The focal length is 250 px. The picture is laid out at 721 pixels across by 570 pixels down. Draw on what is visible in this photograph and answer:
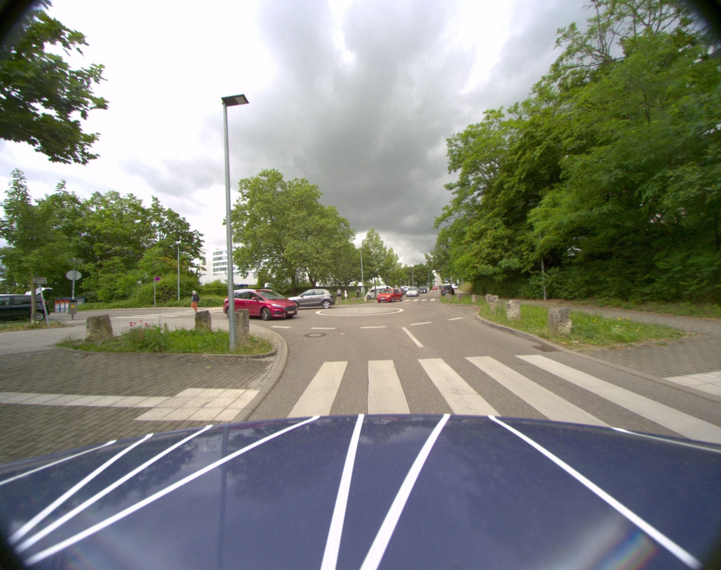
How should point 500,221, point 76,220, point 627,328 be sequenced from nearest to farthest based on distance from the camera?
point 627,328, point 500,221, point 76,220

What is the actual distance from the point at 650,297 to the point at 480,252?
30.8 ft

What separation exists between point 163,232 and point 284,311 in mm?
32793

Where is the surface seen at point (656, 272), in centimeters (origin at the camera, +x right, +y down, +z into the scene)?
(1132, -60, 971)

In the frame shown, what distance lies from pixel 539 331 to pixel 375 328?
5.33m

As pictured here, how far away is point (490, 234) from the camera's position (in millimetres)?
17915

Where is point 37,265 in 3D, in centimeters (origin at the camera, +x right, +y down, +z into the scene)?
(-1334, -93, 1040)

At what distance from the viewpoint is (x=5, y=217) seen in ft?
36.6

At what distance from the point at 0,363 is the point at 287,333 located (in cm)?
648

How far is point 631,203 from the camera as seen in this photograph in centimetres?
876

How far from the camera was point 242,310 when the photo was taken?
45.2ft

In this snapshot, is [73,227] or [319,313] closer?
[319,313]

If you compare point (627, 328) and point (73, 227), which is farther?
point (73, 227)

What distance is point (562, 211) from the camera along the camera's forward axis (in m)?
10.7

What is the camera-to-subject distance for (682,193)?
663 cm

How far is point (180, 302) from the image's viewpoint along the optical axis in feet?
83.3

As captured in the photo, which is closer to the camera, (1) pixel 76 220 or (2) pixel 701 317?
(2) pixel 701 317

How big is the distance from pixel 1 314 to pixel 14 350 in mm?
11937

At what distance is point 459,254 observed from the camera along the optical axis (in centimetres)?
2462

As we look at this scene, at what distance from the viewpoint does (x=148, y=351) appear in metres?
5.89

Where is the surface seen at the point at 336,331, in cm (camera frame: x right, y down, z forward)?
(-101, 170, 994)

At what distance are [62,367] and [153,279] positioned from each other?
95.6 feet

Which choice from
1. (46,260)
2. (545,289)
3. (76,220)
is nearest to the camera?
(46,260)
